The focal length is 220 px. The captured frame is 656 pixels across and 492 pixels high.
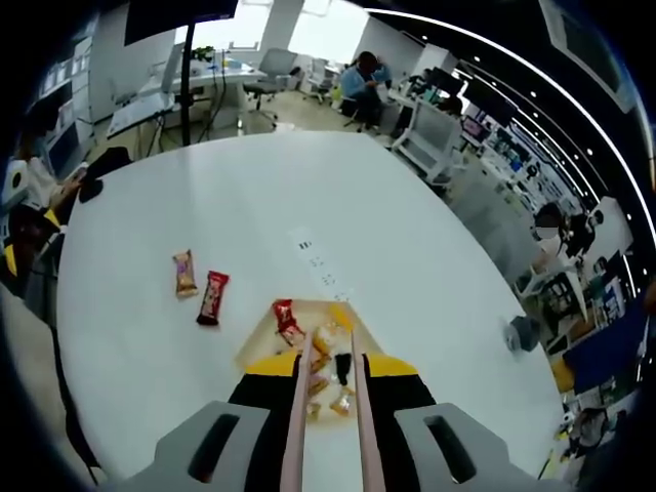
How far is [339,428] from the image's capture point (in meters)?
0.241

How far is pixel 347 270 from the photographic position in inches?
16.46

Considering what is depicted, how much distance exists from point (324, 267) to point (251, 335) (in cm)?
18.4

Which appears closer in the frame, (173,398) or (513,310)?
(173,398)

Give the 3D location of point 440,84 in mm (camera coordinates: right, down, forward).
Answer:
(1702, -2652, 2302)

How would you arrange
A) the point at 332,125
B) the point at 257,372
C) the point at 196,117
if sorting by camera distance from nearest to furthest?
the point at 257,372
the point at 196,117
the point at 332,125

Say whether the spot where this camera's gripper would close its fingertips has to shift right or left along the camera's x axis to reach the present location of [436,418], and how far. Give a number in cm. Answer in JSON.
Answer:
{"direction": "right", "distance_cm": 2.2}

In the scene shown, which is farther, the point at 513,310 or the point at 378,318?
the point at 513,310

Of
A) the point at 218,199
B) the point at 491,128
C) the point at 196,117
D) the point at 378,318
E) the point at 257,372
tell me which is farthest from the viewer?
the point at 491,128

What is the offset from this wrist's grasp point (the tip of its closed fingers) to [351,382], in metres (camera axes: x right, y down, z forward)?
(0.018, 0.140, 0.158)

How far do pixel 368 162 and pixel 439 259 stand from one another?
1.388 feet

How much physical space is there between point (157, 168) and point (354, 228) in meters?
0.566

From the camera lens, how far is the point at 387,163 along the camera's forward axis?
2.522 ft

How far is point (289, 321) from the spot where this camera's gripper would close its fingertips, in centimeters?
19.9

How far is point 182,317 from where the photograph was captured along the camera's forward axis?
26.9cm

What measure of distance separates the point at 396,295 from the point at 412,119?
1641 mm

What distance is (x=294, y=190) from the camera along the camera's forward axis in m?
0.510

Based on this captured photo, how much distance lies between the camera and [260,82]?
6.284ft

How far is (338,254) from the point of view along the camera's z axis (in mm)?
433

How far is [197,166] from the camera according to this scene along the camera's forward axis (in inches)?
18.36

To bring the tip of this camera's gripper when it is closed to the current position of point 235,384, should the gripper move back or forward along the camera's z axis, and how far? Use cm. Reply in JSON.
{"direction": "forward", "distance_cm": 11.5}

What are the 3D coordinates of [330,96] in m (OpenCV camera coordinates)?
(-0.019, -3.045, 3.416)

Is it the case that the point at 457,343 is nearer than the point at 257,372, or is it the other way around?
the point at 257,372

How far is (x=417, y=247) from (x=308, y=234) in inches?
11.05

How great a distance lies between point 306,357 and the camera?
97mm

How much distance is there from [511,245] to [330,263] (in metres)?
0.777

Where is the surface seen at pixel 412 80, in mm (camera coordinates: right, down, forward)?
(1528, -3272, 2911)
